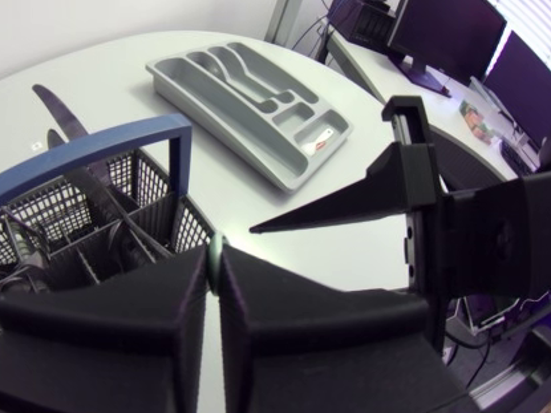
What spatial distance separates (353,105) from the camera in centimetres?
76.6

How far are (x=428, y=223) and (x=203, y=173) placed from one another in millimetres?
369

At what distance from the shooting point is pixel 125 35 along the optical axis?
63.7 cm

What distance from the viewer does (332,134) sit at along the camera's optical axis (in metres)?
0.63

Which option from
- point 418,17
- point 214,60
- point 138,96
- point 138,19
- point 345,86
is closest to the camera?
point 138,96

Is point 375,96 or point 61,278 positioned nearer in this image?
point 61,278

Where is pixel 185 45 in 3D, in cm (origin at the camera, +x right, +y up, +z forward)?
(-22.1, 41.6, 67.3)

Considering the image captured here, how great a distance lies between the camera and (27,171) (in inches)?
4.71

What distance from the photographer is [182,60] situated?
533mm

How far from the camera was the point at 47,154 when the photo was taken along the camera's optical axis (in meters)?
0.13

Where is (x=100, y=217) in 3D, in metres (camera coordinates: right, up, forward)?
(-0.177, -0.015, 0.271)

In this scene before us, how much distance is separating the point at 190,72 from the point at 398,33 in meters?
0.88

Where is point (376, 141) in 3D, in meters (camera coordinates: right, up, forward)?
(0.250, 0.149, 0.695)

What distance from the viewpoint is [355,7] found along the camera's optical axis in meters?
1.05

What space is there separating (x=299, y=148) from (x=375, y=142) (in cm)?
27.7

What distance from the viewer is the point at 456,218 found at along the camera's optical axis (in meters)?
0.12

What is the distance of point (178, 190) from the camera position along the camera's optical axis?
0.26 metres

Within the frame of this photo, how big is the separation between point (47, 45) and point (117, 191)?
0.53 m

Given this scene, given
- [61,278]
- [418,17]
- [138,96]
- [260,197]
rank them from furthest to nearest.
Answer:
[418,17]
[138,96]
[260,197]
[61,278]

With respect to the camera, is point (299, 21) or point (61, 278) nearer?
point (61, 278)

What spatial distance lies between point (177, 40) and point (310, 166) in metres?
0.52

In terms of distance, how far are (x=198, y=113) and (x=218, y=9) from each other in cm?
62.8

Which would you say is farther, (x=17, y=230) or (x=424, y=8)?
(x=424, y=8)
